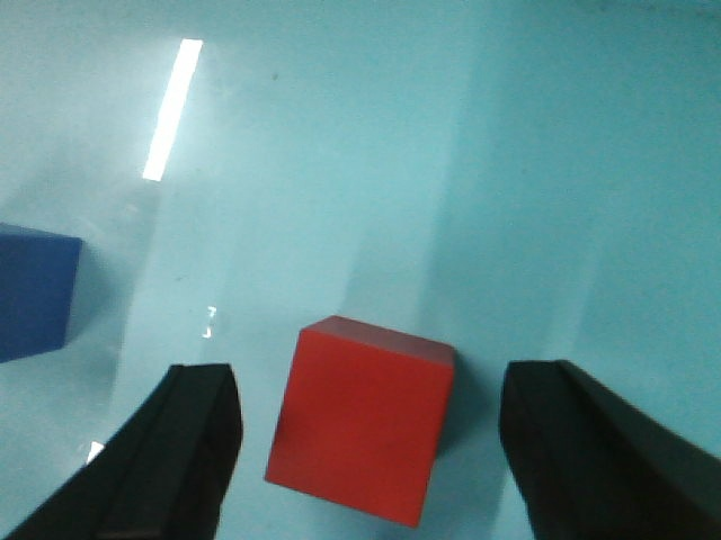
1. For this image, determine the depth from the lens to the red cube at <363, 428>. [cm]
12.0 cm
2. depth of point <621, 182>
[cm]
14.7 cm
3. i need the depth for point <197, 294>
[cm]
16.2 cm
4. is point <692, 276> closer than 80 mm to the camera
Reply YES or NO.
NO
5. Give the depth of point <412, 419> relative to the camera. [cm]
11.8 cm
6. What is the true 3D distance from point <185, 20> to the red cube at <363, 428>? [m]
0.126 m
